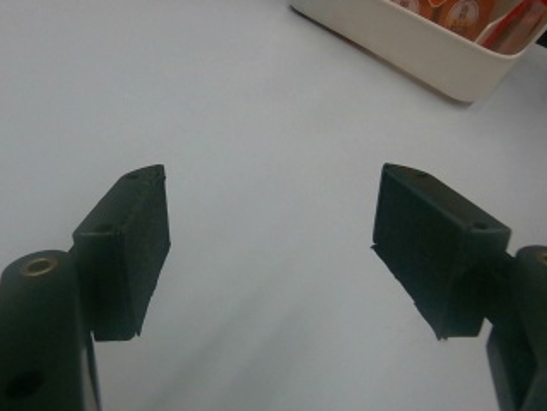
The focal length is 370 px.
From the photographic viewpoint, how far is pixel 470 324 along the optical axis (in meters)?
0.082

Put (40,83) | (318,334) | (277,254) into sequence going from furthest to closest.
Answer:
1. (40,83)
2. (277,254)
3. (318,334)

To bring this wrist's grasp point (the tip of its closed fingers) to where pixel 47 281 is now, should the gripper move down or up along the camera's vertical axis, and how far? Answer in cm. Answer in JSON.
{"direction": "down", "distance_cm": 1.9}

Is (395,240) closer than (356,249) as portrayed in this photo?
Yes

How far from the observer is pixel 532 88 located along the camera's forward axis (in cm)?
39.8

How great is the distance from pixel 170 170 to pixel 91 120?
0.065m

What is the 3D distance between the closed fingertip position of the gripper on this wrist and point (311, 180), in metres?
0.139

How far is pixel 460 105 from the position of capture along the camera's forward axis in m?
0.345

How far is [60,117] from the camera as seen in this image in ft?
0.745

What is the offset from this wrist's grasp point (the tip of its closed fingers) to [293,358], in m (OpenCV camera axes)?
(0.011, 0.075, 0.063)

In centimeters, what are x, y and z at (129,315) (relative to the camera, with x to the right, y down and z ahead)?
(-3.1, 2.3, 7.7)

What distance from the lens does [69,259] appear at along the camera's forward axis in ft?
0.236

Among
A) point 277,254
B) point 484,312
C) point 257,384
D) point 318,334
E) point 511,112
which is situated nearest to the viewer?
point 484,312

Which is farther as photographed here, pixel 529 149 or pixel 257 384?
pixel 529 149

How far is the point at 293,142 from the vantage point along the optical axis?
263 millimetres

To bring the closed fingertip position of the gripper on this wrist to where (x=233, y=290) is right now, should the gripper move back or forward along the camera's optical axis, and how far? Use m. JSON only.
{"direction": "forward", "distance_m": 0.077}

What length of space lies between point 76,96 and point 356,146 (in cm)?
19.9

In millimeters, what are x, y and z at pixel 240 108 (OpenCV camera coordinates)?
(-25, -71, 272)

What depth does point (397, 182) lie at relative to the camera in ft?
0.313

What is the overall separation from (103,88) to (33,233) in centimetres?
12.2

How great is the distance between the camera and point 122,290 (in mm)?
75

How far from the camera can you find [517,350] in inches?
2.60

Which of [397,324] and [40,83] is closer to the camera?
[397,324]

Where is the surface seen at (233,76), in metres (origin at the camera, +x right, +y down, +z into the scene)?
(-0.032, -0.103, 0.295)

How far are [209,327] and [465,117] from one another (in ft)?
0.952

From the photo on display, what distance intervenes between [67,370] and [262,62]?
0.305 m

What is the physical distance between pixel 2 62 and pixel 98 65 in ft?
0.207
